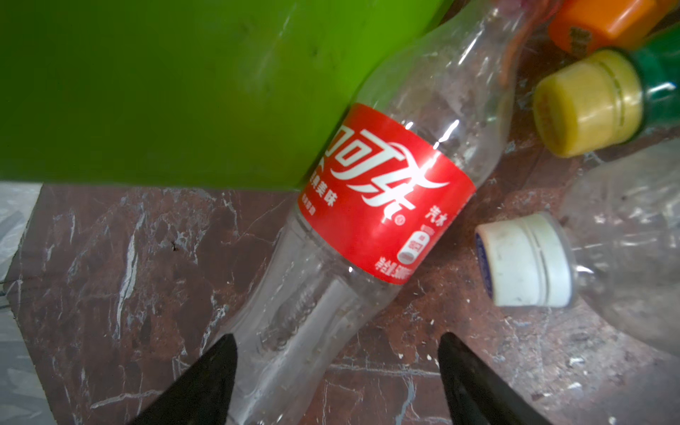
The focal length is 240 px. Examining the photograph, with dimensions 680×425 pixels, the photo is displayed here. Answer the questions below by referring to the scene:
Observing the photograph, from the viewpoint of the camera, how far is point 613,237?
0.229 ft

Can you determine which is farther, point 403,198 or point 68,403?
point 68,403

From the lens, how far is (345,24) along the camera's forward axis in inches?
3.46

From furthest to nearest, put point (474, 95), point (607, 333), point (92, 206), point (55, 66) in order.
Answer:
point (92, 206) → point (607, 333) → point (474, 95) → point (55, 66)

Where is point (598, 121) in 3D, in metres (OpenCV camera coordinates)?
(0.085, -0.028, 0.078)

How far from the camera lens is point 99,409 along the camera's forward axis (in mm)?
250

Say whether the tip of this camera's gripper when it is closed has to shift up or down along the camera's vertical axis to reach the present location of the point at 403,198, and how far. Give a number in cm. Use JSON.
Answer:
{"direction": "up", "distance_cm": 5.5}

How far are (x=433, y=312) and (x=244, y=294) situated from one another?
132mm

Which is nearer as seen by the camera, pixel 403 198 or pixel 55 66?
pixel 55 66

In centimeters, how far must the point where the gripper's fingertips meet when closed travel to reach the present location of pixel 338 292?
2.3

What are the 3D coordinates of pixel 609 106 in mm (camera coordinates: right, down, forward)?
(86, -31, 76)

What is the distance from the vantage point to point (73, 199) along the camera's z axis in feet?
0.874

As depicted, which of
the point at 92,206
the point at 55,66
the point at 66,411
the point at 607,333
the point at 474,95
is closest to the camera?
the point at 55,66

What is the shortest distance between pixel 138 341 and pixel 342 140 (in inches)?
10.78

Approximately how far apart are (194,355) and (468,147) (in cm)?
24.2

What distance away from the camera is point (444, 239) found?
0.129 metres

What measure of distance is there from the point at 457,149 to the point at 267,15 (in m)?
0.066

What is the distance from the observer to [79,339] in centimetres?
26.3

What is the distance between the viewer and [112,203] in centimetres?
24.0

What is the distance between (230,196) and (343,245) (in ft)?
0.434

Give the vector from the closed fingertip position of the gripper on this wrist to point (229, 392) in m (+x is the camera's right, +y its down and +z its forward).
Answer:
(-0.040, 0.012, -0.006)

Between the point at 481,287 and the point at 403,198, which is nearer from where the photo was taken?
the point at 403,198

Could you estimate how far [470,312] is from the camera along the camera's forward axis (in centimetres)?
12.5

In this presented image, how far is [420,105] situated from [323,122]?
0.050 metres

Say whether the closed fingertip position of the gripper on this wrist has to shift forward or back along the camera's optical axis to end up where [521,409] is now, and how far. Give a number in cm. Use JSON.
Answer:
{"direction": "back", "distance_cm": 3.5}

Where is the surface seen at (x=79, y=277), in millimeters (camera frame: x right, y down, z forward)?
(-287, 68, 263)

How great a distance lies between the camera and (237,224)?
182 mm
